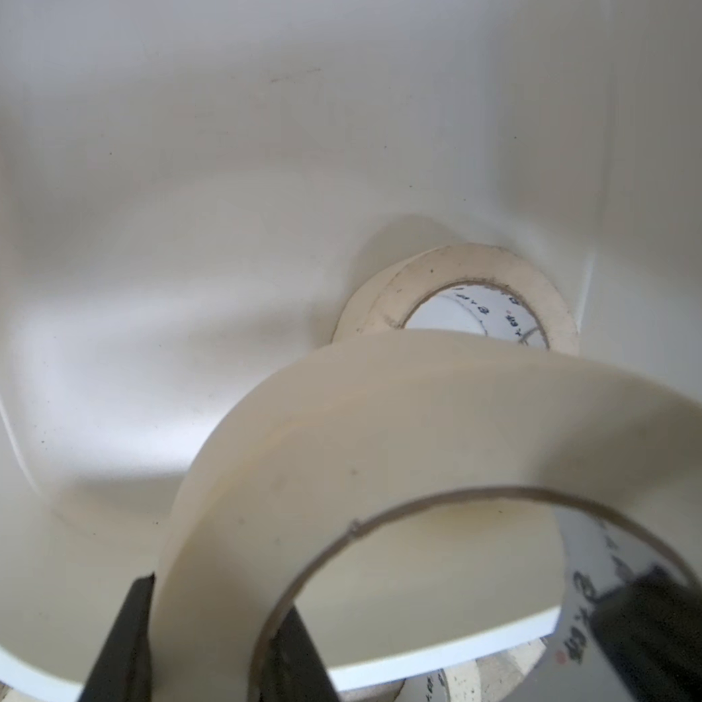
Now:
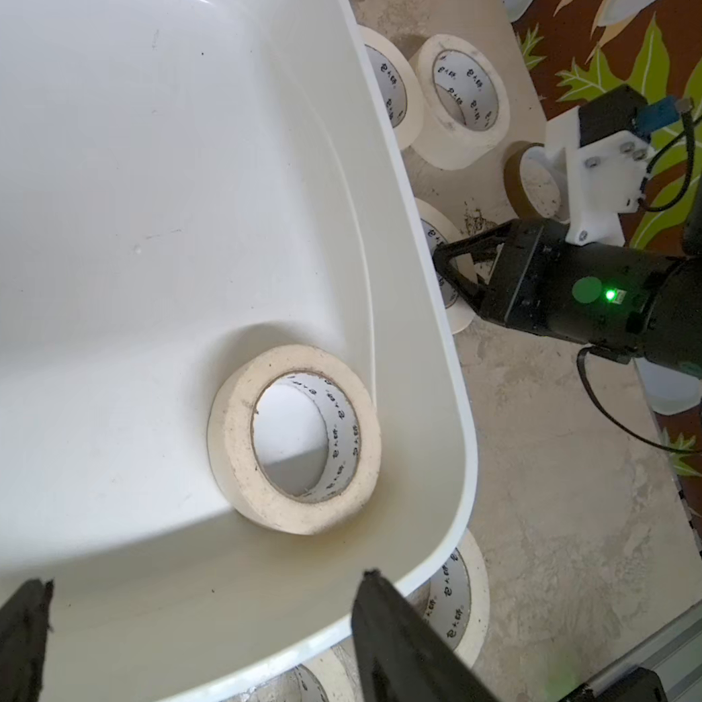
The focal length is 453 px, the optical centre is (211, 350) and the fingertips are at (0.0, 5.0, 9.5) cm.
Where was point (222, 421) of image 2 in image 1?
[353, 340]
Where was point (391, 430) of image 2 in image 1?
[599, 375]
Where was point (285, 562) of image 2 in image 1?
[437, 544]
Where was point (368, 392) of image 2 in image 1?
[572, 318]
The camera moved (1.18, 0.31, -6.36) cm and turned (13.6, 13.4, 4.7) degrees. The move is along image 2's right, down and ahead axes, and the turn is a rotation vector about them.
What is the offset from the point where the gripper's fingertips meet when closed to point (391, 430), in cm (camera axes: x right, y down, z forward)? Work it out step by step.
Same point in image 1: (599, 375)
Lens distortion: small
Corrected for the turn = (599, 375) rotated by (-13.6, -13.4, -4.7) degrees = (457, 450)
Shift in x = 457 - 391 = 66 px
Pixels from centre = 457 - 211 = 246 px
Depth = (focal length * move right - pixels from centre * move ahead) / shift = (453 * 1.18 - 246 * (-6.36)) / 66 = (534.54 - (-1564.56)) / 66 = 2099.1 / 66 = 31.8 cm
Right of the camera ~ 12.7 cm
Down from the camera ~ 5.3 cm
From the fingertips = (right, down, depth) - fingertips = (12.7, 5.3, 31.8) - (0.0, 5.0, 9.5) = (12.7, 0.3, 22.3) cm
Is that point where the fingertips would close? no
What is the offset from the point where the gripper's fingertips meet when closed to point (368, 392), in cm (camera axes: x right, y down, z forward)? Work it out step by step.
Same point in image 1: (572, 318)
Lens distortion: small
Corrected for the turn = (572, 318) rotated by (-13.6, -13.4, -4.7) degrees = (426, 402)
Shift in x = 426 - 368 = 58 px
Pixels from centre = 426 - 211 = 215 px
Depth = (focal length * move right - pixels from centre * move ahead) / shift = (453 * 1.18 - 215 * (-6.36)) / 58 = (534.54 - (-1367.4)) / 58 = 1901.94 / 58 = 32.8 cm
Right of the camera = (x - centre x) * depth / focal length = (368 - 211) * 32.8 / 453 = 11.4 cm
Down from the camera = (y - centre y) * depth / focal length = (392 - 350) * 32.8 / 453 = 3.0 cm
From the fingertips = (right, down, depth) - fingertips = (11.4, 3.0, 32.8) - (0.0, 5.0, 9.5) = (11.4, -2.0, 23.3) cm
Is that point where the fingertips would close? no
